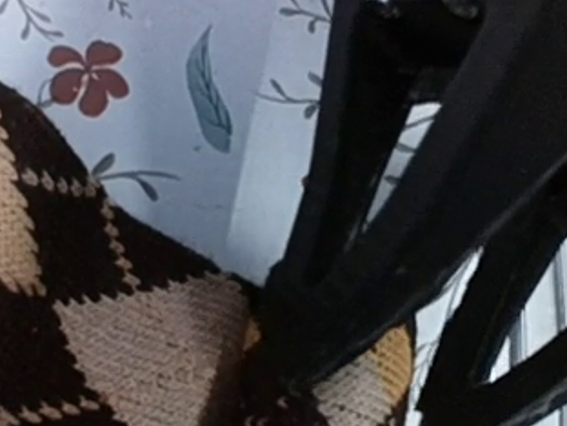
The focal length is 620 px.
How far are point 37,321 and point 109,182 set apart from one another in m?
0.036

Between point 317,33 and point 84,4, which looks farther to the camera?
point 317,33

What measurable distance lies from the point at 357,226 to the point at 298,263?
0.49 inches

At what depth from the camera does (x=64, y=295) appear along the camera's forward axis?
0.089 meters

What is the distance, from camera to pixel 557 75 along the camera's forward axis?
68 mm

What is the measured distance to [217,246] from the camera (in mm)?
123

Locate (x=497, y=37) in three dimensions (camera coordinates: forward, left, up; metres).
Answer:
(0.070, -0.025, 0.021)

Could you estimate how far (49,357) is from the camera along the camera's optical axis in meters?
0.085

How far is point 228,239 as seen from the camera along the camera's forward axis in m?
0.126

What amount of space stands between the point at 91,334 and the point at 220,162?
0.170 feet

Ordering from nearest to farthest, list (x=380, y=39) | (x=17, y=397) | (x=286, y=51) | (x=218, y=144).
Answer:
(x=17, y=397), (x=380, y=39), (x=218, y=144), (x=286, y=51)

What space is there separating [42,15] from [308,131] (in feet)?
0.221

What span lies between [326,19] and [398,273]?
107 mm

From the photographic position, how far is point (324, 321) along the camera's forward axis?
88 mm

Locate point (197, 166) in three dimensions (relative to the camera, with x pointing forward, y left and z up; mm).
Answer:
(126, 18, 10)

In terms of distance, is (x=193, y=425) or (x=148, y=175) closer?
(x=193, y=425)

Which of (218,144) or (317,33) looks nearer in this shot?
(218,144)

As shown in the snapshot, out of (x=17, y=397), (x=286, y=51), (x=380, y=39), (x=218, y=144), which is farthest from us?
(x=286, y=51)

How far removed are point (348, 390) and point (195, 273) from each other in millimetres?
34

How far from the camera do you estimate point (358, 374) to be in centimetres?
9.5

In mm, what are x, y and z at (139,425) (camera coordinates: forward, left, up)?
(90, 23, -33)

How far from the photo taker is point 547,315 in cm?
19.0

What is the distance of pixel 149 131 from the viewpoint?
12.2 centimetres
